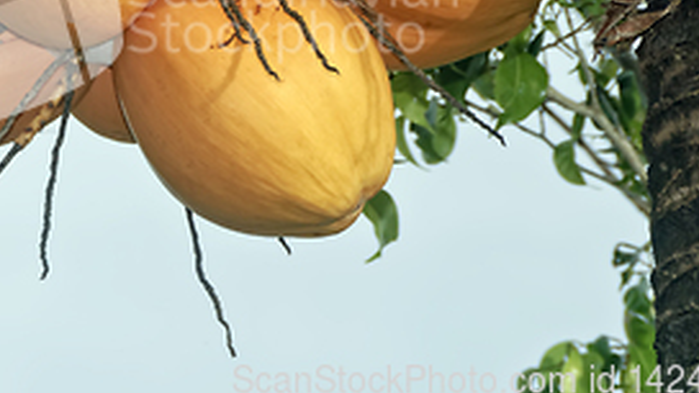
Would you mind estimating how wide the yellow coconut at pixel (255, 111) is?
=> 18 cm
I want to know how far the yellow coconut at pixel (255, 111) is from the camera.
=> 130 cm
